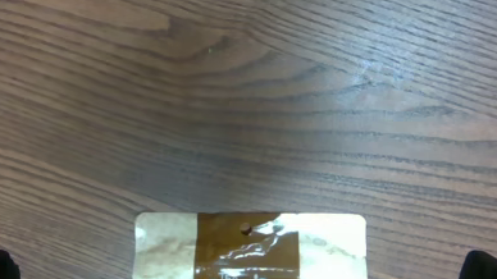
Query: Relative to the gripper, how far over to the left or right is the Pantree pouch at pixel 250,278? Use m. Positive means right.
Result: +0.013
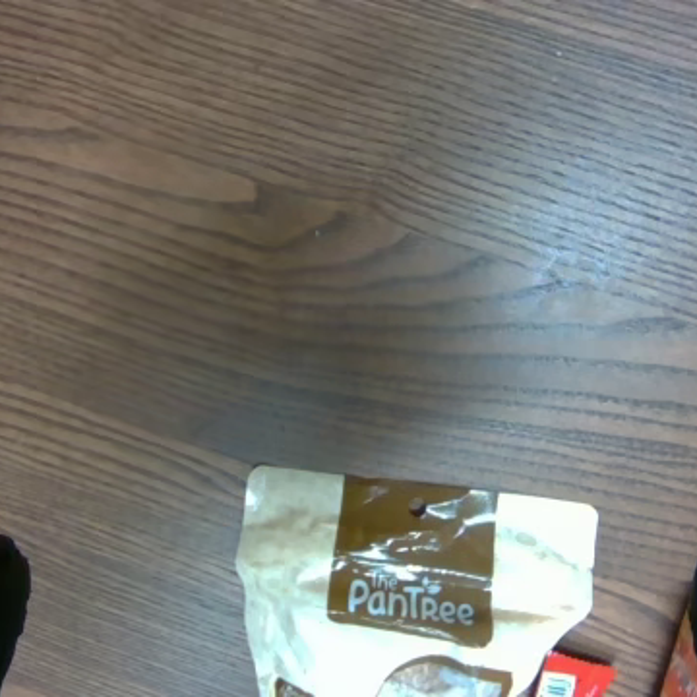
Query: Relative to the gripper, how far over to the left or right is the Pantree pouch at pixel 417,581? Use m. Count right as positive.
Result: +0.030
